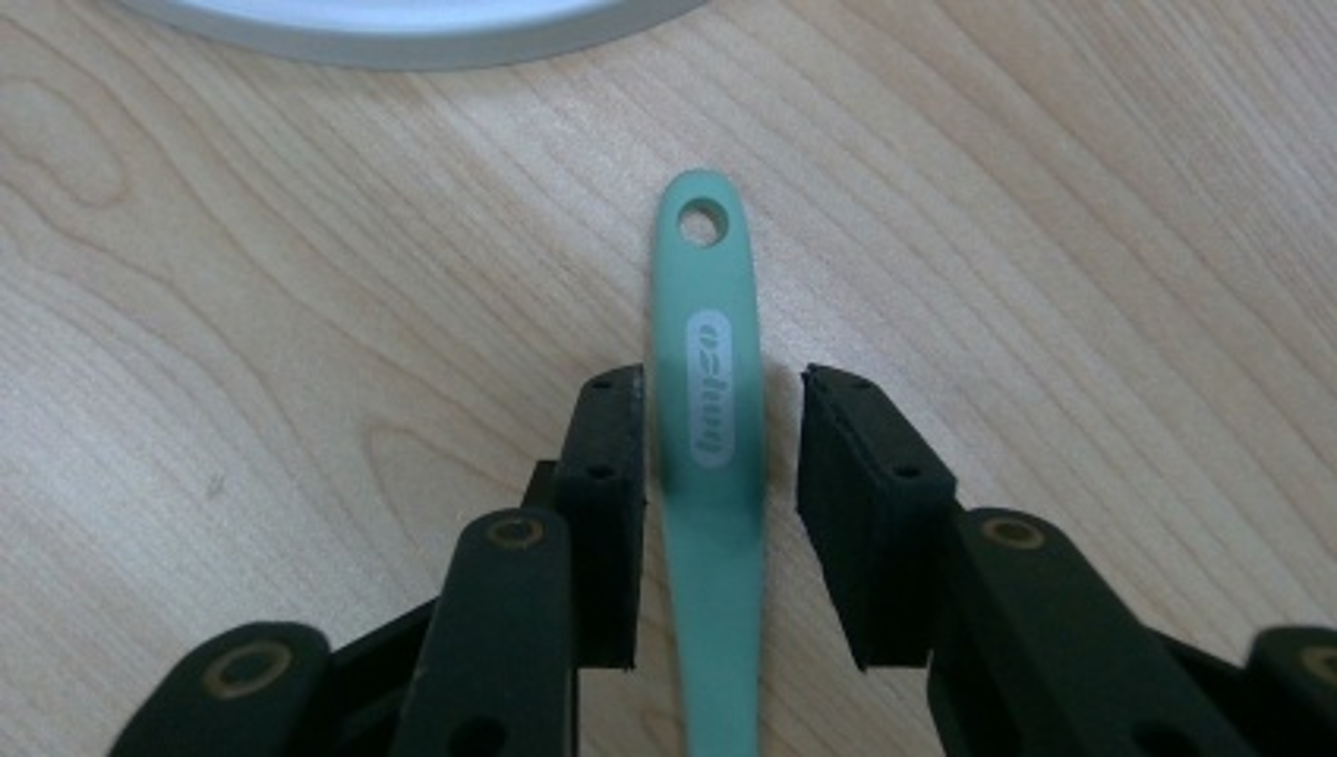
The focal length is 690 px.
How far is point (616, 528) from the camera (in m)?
0.072
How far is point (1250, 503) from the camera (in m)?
0.122
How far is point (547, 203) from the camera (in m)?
0.111
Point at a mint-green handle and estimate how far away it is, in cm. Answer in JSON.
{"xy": [707, 335], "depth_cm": 10.7}
